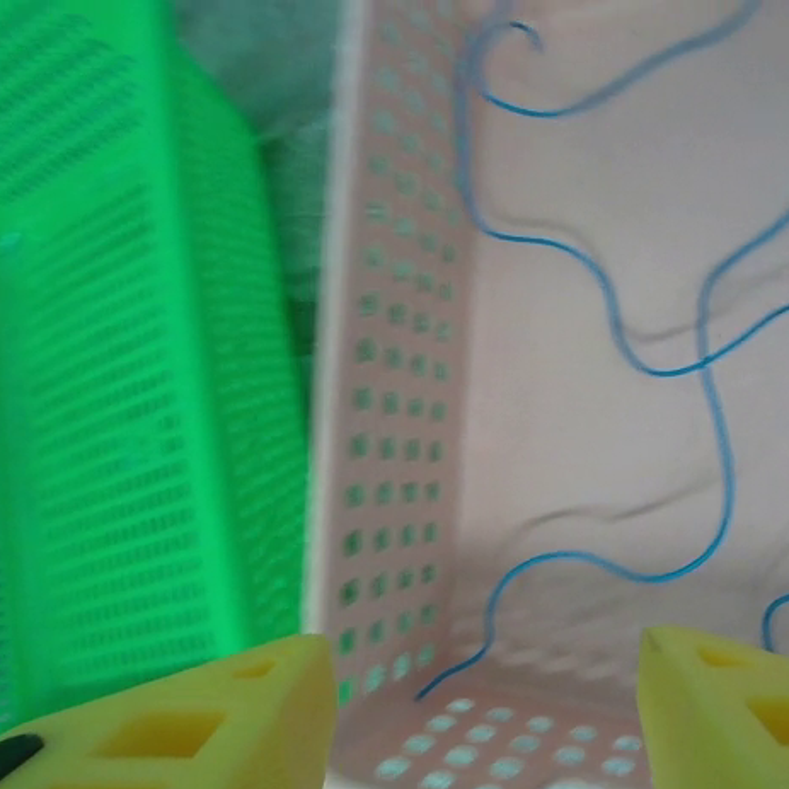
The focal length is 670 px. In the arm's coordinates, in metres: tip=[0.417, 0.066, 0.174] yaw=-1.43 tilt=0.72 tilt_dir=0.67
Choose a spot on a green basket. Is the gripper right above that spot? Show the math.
Green basket: at (118, 425)
Spot straight below the gripper: (663, 572)
Gap right in the image ≈ -0.269 m
Gap up in the image ≈ 0.071 m
Image right, in the arm's axes = (cos(yaw), sin(yaw)) = (cos(-1.43), sin(-1.43)) = (0.140, -0.990)
Image up, in the arm's axes = (-sin(yaw), cos(yaw)) = (0.990, 0.140)
Move = gap right × image right + gap up × image up = -0.269 × (0.140, -0.990) + 0.071 × (0.990, 0.140) = (0.033, 0.276) m
Goal = tip + move = (0.417, 0.066) + (0.033, 0.276) = (0.450, 0.342) m
Distance to move = √(0.033² + 0.276²) = 0.278 m
Lined up (within 0.02 m)? 0.278 ≥ 0.02, so no
